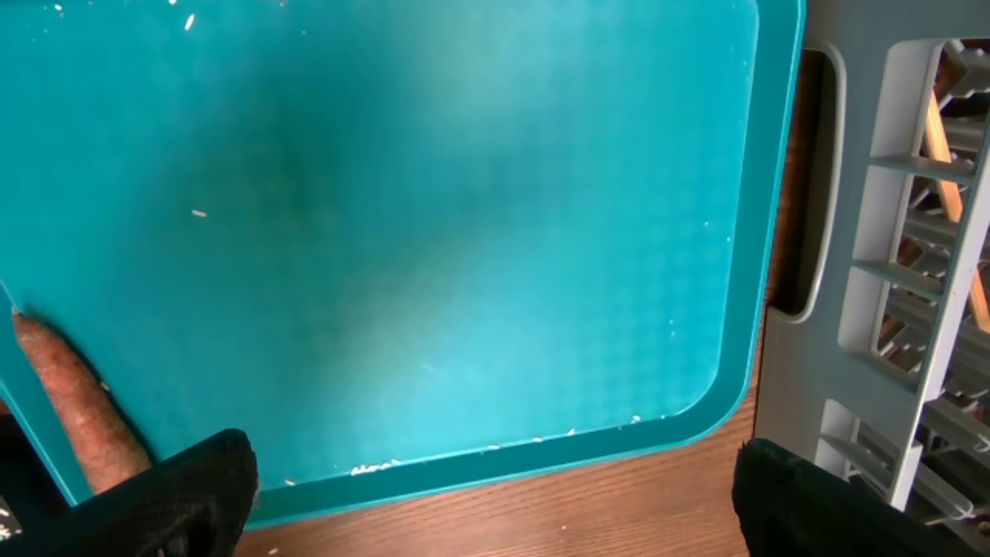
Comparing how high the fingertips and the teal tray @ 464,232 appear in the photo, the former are lower.
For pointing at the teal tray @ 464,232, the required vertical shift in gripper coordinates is down.
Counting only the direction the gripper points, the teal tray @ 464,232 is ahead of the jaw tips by 7 inches.
